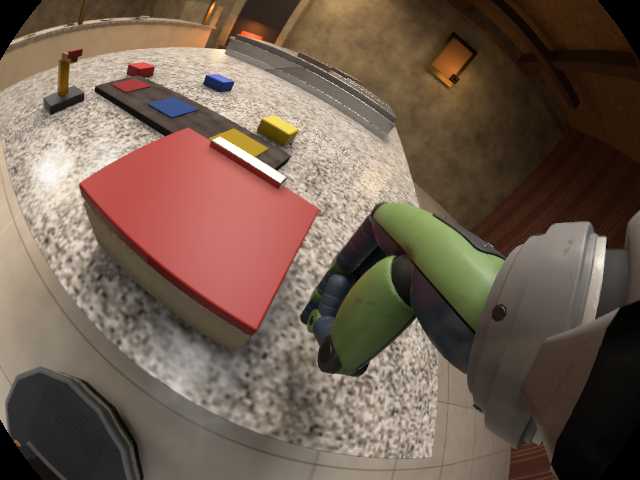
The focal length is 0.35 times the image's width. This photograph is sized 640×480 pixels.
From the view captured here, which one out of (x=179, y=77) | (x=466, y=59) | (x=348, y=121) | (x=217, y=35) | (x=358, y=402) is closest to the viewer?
(x=358, y=402)

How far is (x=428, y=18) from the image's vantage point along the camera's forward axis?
2358 millimetres

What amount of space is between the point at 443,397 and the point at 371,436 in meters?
1.95

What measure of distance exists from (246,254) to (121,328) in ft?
0.44

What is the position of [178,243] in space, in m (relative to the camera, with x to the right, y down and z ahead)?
(-0.090, 0.002, 0.122)

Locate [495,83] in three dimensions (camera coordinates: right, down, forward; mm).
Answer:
(3629, -3236, 2705)

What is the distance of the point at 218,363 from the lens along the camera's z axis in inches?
6.09

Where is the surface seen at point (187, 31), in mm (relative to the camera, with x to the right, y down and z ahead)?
(-2388, -3758, 2172)

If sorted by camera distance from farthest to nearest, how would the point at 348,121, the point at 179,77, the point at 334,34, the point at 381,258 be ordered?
the point at 334,34
the point at 348,121
the point at 179,77
the point at 381,258

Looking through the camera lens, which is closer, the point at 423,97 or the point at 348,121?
the point at 348,121

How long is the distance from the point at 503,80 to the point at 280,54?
4951 millimetres

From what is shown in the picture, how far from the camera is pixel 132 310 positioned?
0.14 metres

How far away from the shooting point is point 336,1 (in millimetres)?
2576

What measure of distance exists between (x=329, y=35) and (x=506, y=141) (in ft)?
14.57

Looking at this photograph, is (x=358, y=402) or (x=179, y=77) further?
(x=179, y=77)

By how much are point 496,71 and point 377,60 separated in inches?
102.08

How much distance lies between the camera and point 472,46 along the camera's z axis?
2413mm

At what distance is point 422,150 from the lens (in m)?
4.21

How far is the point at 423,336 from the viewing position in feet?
0.99

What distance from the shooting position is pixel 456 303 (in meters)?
0.05

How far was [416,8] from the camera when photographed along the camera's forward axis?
228.4 centimetres

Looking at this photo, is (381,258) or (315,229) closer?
(381,258)

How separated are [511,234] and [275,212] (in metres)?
5.38
